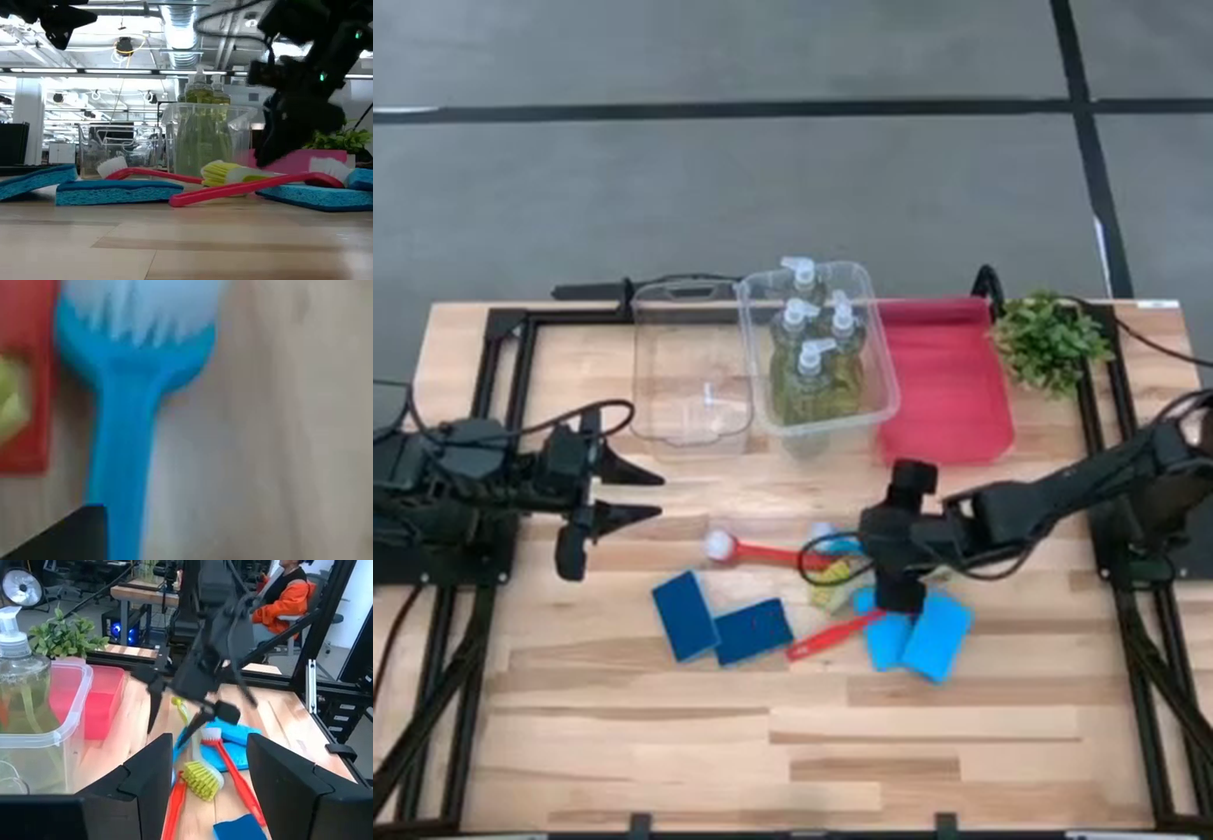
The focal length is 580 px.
- Please compare pixel <307, 323> and the teal brush at <124, 412> and say which is nearer to the camera.
- The teal brush at <124, 412>.
- Range to pixel <38, 480>, in centimetres?
- 15.5 centimetres.
- how far away is pixel <18, 516> from the teal brush at <124, 412>
(Unit: centimetres)
- 3.9 centimetres.
- How far apart are pixel <79, 430> and pixel <97, 371> in real space, point to point, in centimetres?
- 1.8 centimetres.
- Measure pixel <154, 470> to pixel <307, 323>, straight line. (Unit: centimetres)
- 6.6 centimetres.
- Depth to pixel <79, 430>, please. (Unit: centimetres)
- 16.0 centimetres.
